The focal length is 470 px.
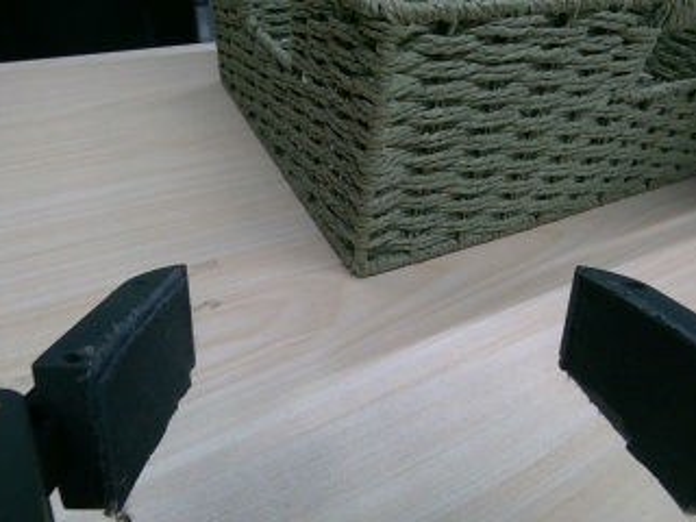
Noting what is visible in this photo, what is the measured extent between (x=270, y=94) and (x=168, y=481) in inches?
8.52

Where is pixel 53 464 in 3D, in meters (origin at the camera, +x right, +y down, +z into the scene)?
(-0.041, 0.028, 0.064)

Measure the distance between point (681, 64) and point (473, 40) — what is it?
311 millimetres

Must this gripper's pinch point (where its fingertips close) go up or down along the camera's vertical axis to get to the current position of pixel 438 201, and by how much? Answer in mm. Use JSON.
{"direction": "up", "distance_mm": 36}

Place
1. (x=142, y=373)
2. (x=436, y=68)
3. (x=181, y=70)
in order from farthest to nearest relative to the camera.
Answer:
(x=181, y=70)
(x=436, y=68)
(x=142, y=373)

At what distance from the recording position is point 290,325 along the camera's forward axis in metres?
0.215

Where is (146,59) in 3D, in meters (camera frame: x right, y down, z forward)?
(-0.179, -0.179, 0.413)

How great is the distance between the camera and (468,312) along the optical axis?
22.7cm

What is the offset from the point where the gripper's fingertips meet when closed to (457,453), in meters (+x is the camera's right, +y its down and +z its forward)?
(0.034, 0.064, 0.063)

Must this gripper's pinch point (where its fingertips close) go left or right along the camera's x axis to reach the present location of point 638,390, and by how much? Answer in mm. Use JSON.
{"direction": "right", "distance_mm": 44}

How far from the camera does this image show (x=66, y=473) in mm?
67

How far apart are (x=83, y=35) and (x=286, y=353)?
1.023m

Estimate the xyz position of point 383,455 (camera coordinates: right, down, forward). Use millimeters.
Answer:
(13, 72, 175)

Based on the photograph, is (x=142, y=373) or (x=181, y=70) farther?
(x=181, y=70)

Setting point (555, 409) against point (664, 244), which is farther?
point (664, 244)

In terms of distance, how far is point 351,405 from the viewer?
18.8 centimetres

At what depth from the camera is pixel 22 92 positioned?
357mm

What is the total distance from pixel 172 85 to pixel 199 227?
0.601 feet

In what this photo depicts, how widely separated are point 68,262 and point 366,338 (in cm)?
15.4

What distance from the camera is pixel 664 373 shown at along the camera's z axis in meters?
0.078

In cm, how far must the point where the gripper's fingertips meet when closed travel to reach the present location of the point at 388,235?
11.5

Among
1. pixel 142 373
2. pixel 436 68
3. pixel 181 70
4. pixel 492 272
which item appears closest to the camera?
pixel 142 373

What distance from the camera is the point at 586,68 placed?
221mm

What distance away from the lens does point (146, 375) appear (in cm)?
7.7

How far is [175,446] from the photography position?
17.1 centimetres

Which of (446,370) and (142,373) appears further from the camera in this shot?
(446,370)
